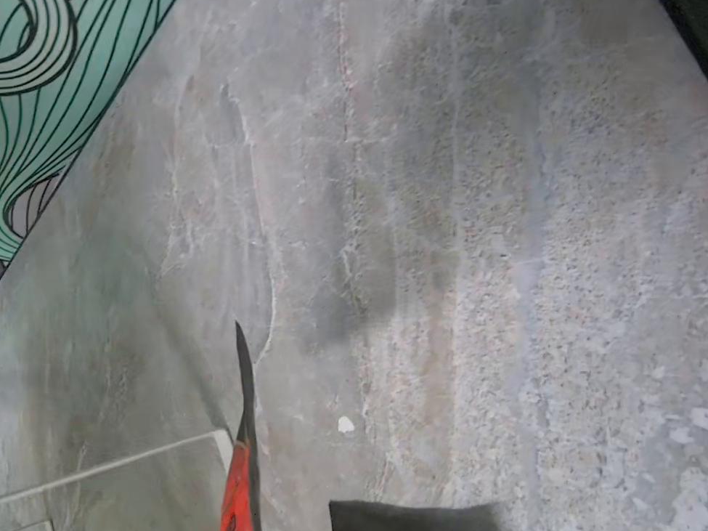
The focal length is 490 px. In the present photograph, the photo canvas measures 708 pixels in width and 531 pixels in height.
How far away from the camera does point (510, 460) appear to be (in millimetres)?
184

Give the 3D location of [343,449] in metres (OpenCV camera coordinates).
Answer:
(-0.006, 0.078, 0.220)

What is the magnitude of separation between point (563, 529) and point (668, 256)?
0.086m

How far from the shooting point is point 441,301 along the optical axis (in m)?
0.197

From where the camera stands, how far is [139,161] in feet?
0.996

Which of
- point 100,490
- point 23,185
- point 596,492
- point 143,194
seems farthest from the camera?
point 23,185

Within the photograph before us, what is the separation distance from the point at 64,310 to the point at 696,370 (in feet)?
1.255

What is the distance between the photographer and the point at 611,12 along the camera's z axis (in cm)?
17.1

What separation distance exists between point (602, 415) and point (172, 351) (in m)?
0.219

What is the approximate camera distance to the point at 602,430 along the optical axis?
0.559ft

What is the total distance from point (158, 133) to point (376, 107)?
0.500ft

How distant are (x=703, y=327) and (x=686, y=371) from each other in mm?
12

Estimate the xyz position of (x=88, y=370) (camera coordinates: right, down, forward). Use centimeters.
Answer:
(-20.4, 7.5, 33.9)

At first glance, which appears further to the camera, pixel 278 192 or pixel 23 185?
pixel 23 185

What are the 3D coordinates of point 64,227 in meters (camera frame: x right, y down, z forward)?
(-0.233, -0.031, 0.359)

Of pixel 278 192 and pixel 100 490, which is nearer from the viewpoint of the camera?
pixel 278 192

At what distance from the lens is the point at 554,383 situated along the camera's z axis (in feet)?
0.582

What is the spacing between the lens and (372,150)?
8.39 inches

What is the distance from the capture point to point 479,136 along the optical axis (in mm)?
191

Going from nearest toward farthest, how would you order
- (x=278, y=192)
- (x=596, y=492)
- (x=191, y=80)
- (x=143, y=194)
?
(x=596, y=492)
(x=278, y=192)
(x=191, y=80)
(x=143, y=194)

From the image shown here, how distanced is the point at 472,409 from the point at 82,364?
29.5cm

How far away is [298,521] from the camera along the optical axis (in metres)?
0.234
